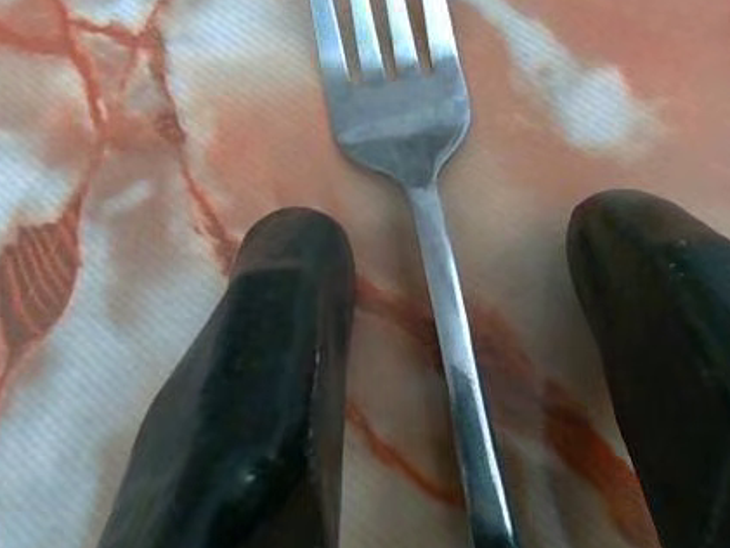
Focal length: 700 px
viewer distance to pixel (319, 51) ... 12 cm
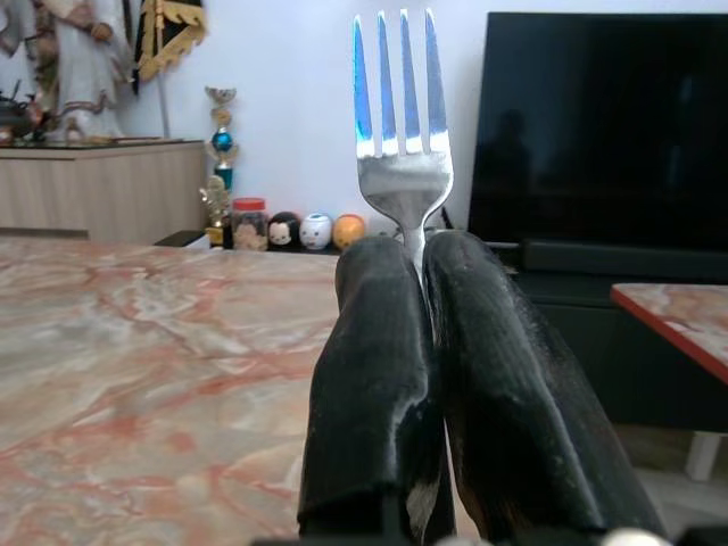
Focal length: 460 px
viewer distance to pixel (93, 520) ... 26 cm
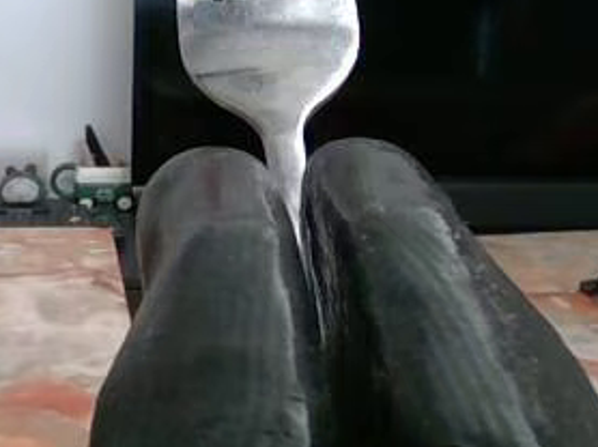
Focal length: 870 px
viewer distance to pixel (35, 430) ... 45 cm
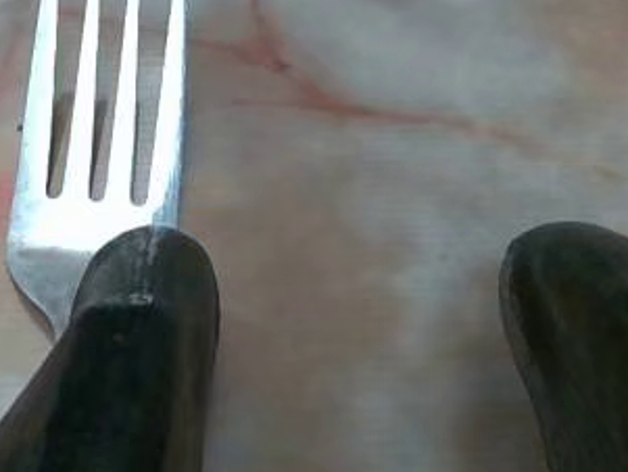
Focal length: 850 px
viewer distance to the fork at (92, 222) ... 11 cm
